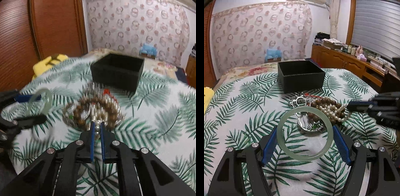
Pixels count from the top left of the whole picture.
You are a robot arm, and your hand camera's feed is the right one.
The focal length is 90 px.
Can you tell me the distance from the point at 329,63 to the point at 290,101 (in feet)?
5.800

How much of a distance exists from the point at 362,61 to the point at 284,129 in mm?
1505

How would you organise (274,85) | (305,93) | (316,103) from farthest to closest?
(274,85) > (305,93) > (316,103)

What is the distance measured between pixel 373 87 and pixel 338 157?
4.526 ft

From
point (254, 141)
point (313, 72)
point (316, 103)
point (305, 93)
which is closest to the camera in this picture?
point (254, 141)

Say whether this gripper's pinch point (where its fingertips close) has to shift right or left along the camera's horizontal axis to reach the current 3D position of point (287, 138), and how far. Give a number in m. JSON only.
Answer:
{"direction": "left", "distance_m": 0.034}

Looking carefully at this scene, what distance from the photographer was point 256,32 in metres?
1.411

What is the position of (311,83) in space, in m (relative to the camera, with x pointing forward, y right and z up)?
(0.273, 0.027, 0.043)

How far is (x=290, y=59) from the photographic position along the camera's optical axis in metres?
2.099

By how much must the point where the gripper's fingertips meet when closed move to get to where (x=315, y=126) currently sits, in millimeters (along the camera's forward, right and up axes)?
(45, 20, -15)

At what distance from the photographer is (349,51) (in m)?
1.515

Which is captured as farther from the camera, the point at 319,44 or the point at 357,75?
the point at 319,44

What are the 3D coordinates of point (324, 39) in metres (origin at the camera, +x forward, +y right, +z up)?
(1.631, 0.451, 1.227)

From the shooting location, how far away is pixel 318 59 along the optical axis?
6.698ft

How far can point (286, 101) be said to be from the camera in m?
0.242

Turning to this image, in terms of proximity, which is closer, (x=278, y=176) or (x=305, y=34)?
(x=278, y=176)

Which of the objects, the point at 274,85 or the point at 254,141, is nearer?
the point at 254,141

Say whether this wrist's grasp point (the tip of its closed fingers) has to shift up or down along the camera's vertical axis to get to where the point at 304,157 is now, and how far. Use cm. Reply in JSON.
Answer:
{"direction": "down", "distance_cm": 3.0}

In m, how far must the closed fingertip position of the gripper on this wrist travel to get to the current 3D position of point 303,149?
0.053

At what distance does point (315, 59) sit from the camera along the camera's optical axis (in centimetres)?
217.0

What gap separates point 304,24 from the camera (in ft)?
5.449

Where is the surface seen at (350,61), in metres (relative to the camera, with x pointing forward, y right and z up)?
(1.277, 0.772, 0.611)

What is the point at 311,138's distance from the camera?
0.537 ft

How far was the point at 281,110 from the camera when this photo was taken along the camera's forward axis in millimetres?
216

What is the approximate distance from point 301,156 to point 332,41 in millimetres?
1875

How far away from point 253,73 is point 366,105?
1212 millimetres

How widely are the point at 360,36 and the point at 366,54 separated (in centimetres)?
47.5
